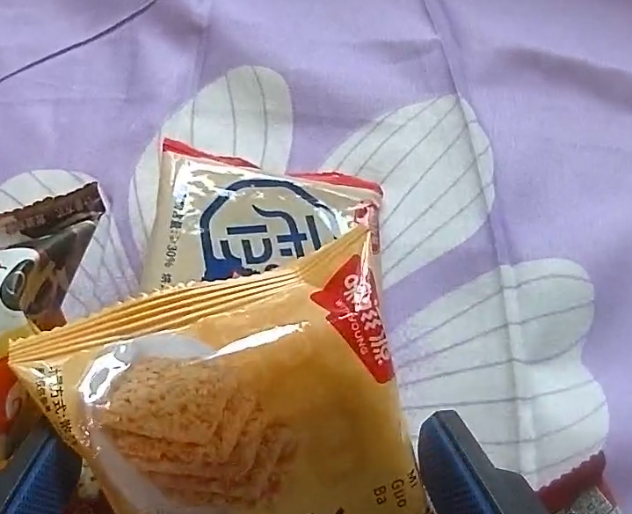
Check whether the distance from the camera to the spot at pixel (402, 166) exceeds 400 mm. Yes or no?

No

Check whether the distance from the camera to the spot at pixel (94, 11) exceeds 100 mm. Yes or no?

Yes

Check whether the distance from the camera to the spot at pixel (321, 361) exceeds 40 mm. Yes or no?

Yes

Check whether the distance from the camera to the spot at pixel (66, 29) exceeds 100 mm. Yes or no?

Yes

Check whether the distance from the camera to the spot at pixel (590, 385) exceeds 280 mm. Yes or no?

No

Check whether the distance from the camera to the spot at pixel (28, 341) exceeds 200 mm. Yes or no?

No

